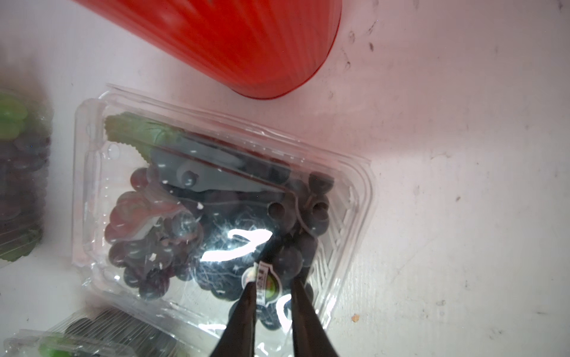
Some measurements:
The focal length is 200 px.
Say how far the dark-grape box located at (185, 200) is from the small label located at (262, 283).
~6.1 centimeters
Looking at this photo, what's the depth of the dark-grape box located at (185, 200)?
~11.6 centimeters
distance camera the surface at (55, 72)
~20.6 centimeters
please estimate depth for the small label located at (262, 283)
~10.7 centimeters
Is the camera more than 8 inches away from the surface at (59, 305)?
Yes
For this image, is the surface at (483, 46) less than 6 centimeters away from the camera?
No
